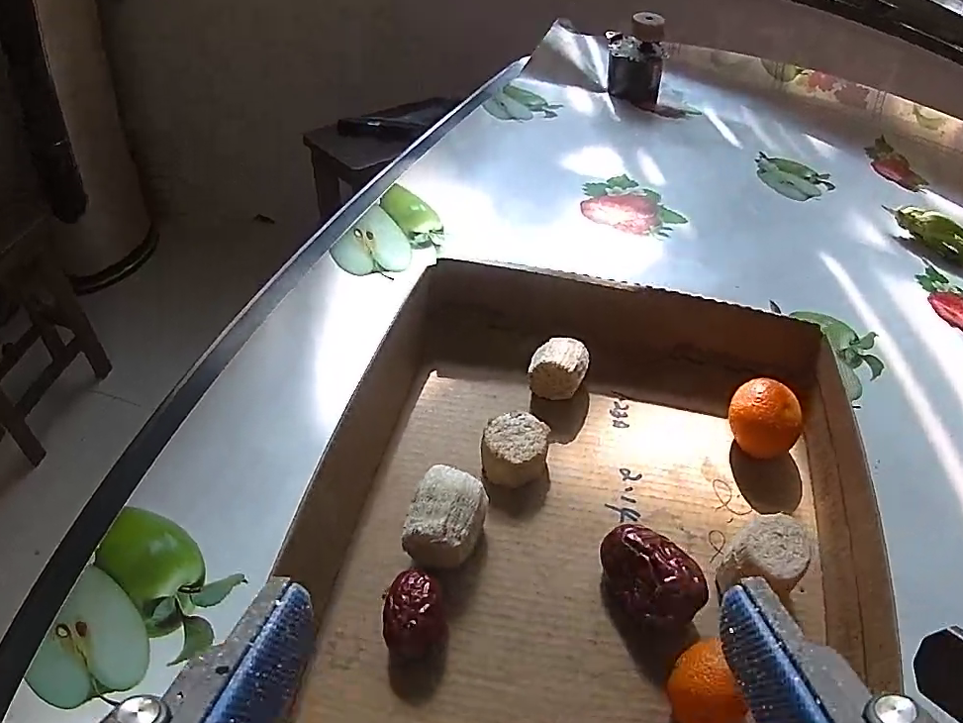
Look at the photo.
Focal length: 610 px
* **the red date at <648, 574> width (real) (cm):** 2.9
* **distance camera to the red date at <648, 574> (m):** 0.200
